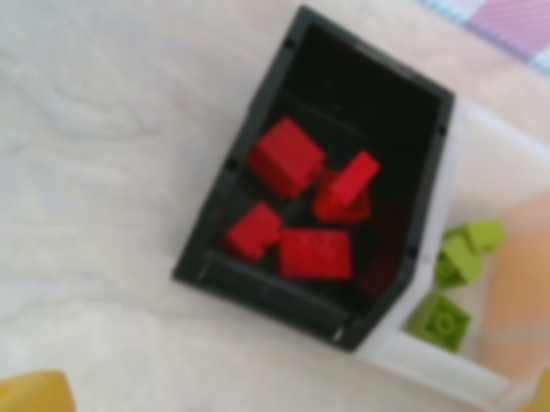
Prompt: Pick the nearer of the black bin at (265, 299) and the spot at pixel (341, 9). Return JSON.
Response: {"result": "black bin at (265, 299)"}

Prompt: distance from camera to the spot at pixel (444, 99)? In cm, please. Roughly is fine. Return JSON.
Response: {"result_cm": 30}

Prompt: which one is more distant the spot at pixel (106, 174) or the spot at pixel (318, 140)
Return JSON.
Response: {"result": "spot at pixel (318, 140)"}

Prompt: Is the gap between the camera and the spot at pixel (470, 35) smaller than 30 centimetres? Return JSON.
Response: {"result": false}

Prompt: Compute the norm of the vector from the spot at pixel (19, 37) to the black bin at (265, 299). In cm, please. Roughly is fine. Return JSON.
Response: {"result_cm": 23}

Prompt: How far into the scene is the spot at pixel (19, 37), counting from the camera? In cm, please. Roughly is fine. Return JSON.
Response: {"result_cm": 31}

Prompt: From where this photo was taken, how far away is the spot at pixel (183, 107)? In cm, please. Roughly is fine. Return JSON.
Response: {"result_cm": 33}

